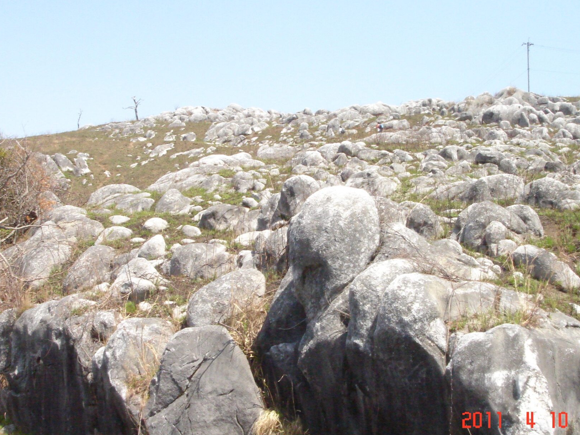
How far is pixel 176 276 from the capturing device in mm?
8813

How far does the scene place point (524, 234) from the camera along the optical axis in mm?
7849

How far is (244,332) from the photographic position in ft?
21.6

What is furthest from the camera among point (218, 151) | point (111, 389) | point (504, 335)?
point (218, 151)

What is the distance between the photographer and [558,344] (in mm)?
4186

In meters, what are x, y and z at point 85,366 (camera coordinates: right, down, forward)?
(-2.70, 1.96, 7.26)

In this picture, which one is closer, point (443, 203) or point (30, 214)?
point (443, 203)

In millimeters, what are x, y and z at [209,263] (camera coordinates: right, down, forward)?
(-1280, 738, 8729)

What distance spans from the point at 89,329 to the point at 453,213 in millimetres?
5990

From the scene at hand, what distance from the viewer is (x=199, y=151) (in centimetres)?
2572

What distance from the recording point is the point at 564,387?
4.01 metres

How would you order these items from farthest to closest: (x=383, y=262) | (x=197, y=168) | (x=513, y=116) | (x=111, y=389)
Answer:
1. (x=513, y=116)
2. (x=197, y=168)
3. (x=111, y=389)
4. (x=383, y=262)

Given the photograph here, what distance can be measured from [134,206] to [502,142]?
1092cm

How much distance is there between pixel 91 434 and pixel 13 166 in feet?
30.7

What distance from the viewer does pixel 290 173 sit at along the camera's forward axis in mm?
15149

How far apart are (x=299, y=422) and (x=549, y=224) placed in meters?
5.19

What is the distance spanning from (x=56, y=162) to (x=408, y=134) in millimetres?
15294

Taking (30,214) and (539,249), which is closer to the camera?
(539,249)

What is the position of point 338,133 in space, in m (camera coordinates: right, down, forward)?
(2.07, -3.61, 23.43)

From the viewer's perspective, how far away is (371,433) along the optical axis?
4948 mm

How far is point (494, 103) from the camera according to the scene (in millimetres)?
24382

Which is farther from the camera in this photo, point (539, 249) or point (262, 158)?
point (262, 158)

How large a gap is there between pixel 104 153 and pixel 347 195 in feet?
82.8
